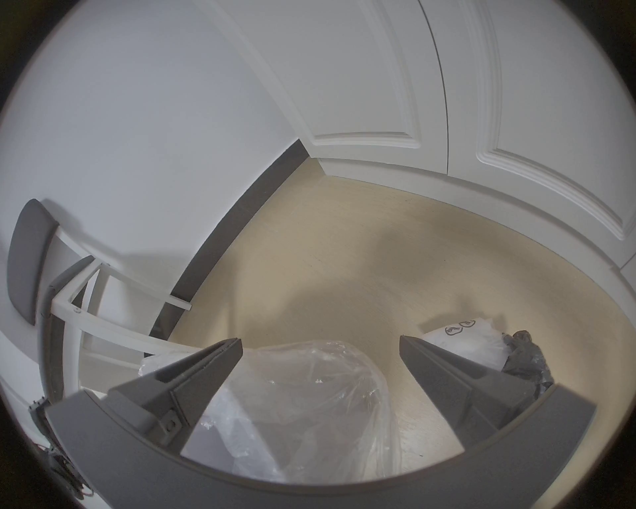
point (162, 292) depth value:
49.7 cm
est. distance point (407, 242) to point (464, 219):
13.5 cm
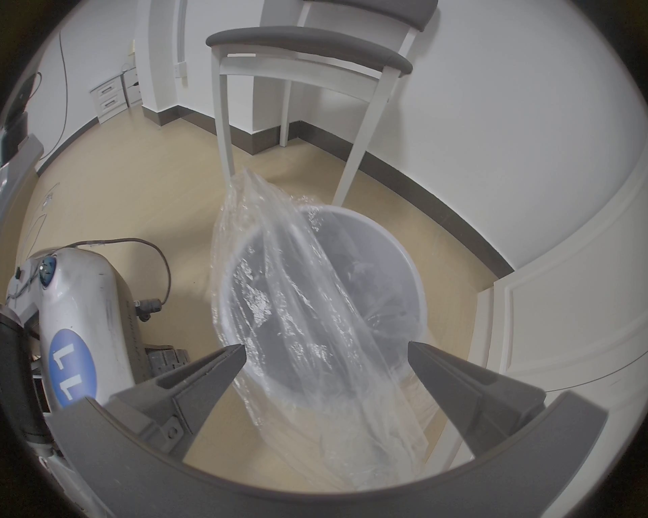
point (187, 327) depth value:
30.5 cm
est. distance point (438, 275) to point (364, 303):
45.8 cm
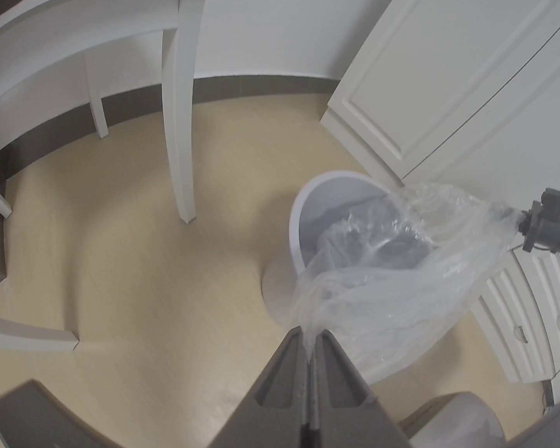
point (375, 157) depth value:
64.9 cm
est. distance point (132, 127) to point (349, 137):
72.0 cm
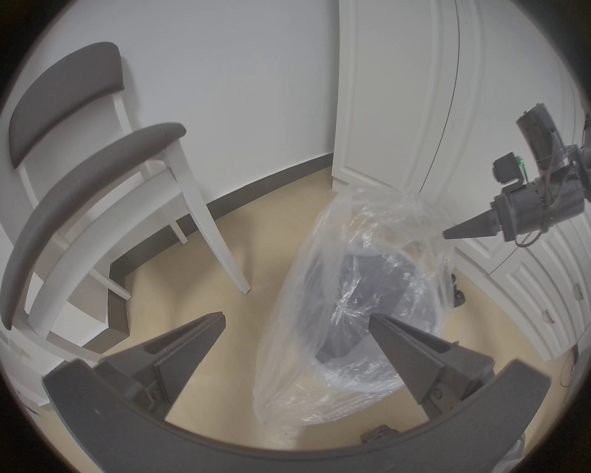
point (202, 309) depth value:
41.4 cm
est. distance point (174, 142) to point (282, 132):
62.9 cm
